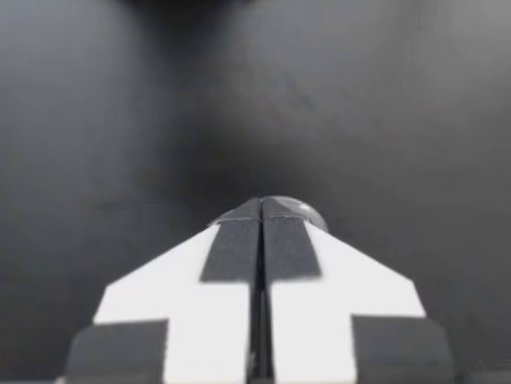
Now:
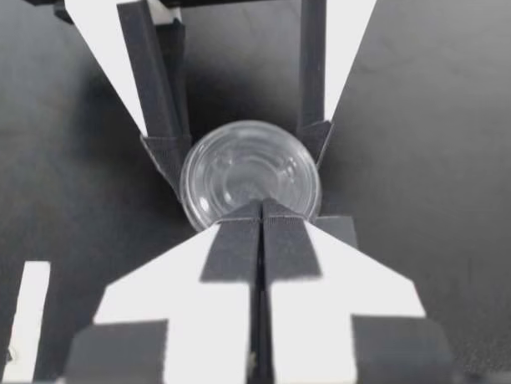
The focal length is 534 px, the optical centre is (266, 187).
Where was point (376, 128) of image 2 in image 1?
[370, 190]
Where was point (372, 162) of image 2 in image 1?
[368, 215]
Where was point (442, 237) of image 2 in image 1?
[419, 266]
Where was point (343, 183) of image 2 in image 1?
[347, 231]
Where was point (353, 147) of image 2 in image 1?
[353, 205]
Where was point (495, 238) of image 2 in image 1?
[459, 266]
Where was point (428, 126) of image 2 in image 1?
[409, 187]
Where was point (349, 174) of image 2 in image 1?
[351, 224]
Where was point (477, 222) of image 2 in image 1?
[445, 255]
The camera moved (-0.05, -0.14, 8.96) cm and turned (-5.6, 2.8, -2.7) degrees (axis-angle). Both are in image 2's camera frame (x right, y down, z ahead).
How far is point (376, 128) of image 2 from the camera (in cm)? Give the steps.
Same point in image 1: (370, 190)
Lens distortion: small
With the camera's turn undone = (370, 190) rotated by (5.6, -2.8, 2.7) degrees = (344, 142)
Parallax in x = 344 - 376 = -32 px
Pixels from centre = 344 - 266 = 78 px
Depth = (focal length * move right - pixels from centre * move ahead) / parallax = (534 * (-0.05) - 78 * 8.96) / (-32) = (-26.7 - 698.88) / (-32) = -725.58 / (-32) = 22.7 cm
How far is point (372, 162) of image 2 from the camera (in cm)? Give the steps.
Same point in image 1: (368, 215)
Lens distortion: small
With the camera's turn undone = (368, 215) rotated by (5.6, -2.8, 2.7) degrees = (341, 167)
Parallax in x = 341 - 372 = -31 px
Pixels from centre = 341 - 266 = 75 px
Depth = (focal length * move right - pixels from centre * move ahead) / parallax = (534 * (-0.05) - 75 * 8.96) / (-31) = (-26.7 - 672) / (-31) = -698.7 / (-31) = 22.5 cm
